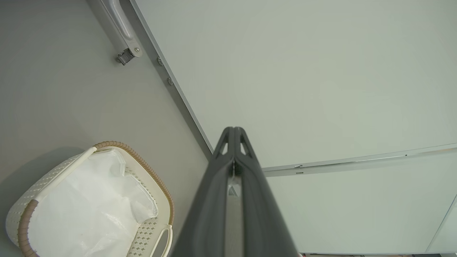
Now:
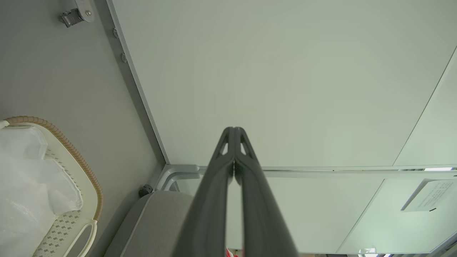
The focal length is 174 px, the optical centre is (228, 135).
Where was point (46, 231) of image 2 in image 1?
[133, 237]
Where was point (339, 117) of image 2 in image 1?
[403, 90]
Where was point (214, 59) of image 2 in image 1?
[249, 60]
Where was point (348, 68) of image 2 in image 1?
[402, 32]
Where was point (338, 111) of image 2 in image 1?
[401, 83]
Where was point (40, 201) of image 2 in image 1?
[125, 211]
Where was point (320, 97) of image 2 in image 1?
[374, 72]
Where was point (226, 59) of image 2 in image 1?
[261, 58]
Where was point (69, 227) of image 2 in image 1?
[150, 233]
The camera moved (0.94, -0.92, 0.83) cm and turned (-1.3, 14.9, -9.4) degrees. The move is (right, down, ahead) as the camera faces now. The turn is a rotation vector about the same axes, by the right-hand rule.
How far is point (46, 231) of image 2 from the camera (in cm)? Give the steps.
Same point in image 1: (133, 237)
Lens distortion: too large to triangulate
Estimated depth ≈ 36.6 cm
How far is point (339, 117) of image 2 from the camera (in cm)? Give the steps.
Same point in image 1: (403, 90)
Lens distortion: too large to triangulate
Estimated depth ≈ 68.7 cm
